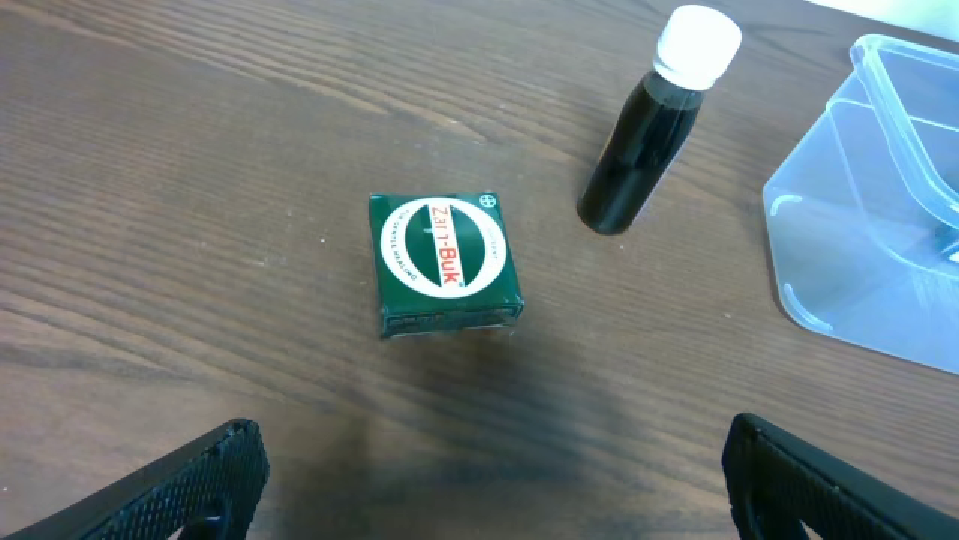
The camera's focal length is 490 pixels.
gripper-closest of the white cap and the small green box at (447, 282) - The small green box.
